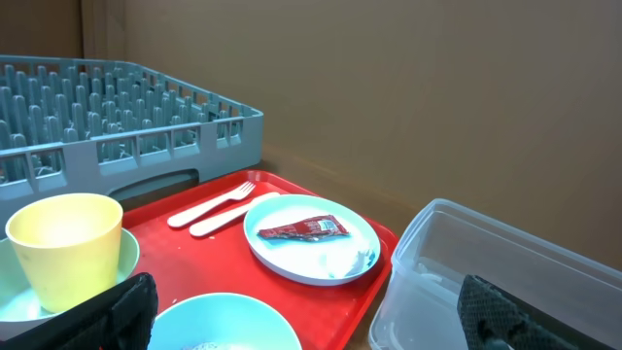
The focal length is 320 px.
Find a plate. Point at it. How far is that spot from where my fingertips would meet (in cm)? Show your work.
Where the fingertips would meet: pixel (307, 289), depth ~ 9.5 cm
Plate: pixel (328, 262), depth ~ 39.4 cm
Ahead = object depth - fingertip depth = 39.4 - 9.5 = 29.9 cm
Right of the fingertips ~ 2.6 cm
Down from the fingertips ~ 7.5 cm
Total distance = sqrt(ahead**2 + right**2 + down**2) = sqrt(29.9**2 + 2.6**2 + 7.5**2) = 30.9 cm
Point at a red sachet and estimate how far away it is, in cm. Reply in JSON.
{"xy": [318, 227], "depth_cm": 44.1}
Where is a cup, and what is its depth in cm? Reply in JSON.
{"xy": [63, 229], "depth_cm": 27.2}
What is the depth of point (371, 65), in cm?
58.3
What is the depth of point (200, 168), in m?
0.511
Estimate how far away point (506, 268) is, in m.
0.369
